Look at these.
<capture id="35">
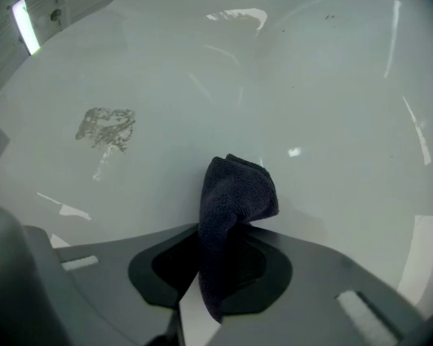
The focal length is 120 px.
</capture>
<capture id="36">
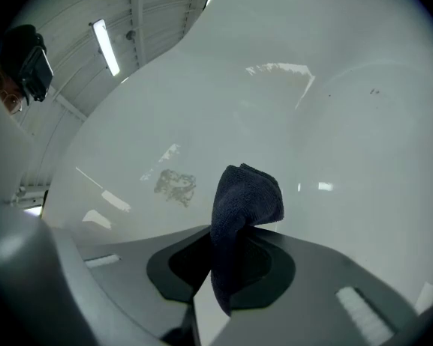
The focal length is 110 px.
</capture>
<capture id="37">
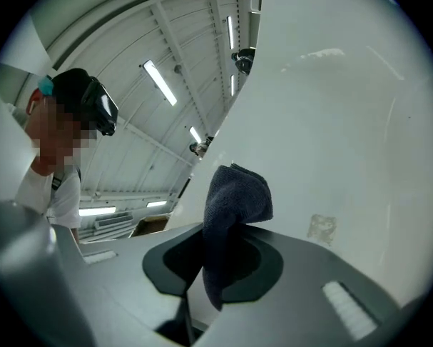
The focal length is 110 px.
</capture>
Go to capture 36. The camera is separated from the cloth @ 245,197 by 83mm.
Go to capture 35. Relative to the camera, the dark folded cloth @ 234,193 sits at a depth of 85mm.
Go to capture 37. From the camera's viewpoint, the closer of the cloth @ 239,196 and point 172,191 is the cloth @ 239,196.
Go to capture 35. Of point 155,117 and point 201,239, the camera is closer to point 201,239.
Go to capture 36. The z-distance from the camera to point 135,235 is 143mm.
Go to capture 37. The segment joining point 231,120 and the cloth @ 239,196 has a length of 198mm.
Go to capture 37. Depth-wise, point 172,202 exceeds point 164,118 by 2613mm.
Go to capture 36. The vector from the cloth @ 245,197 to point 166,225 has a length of 135mm.
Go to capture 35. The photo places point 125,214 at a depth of 95mm.
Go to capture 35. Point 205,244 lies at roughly 86mm from the camera.
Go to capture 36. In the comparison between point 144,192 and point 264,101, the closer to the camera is point 144,192.
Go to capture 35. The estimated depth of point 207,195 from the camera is 96mm.
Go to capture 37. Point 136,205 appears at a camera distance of 3197mm.
